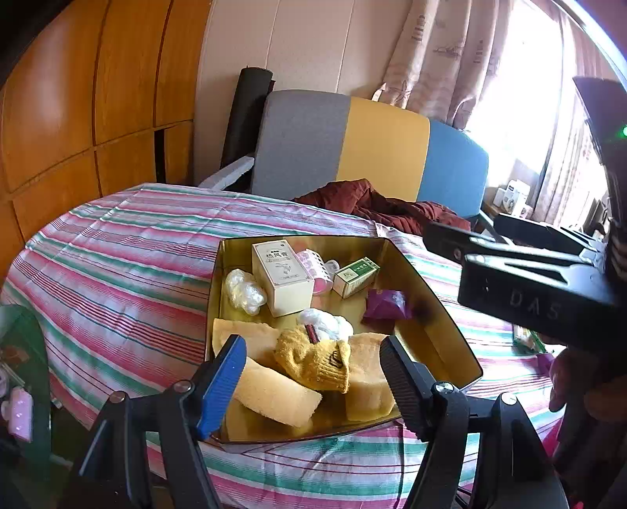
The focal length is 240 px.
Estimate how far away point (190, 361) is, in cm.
22.9
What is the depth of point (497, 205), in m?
1.167
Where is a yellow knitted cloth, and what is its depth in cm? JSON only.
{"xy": [318, 366], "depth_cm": 18.2}
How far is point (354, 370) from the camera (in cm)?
19.0
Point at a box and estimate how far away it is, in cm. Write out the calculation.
Location: (356, 276)
Endpoints: (348, 265), (362, 288)
Size in pixels = √((362 − 348)² + (288 − 265)²) = 27 px
True size ≈ 4.0 cm
Distance from the camera = focal length × true size / size in pixels = 240 × 4.0 / 27 = 35.6 cm
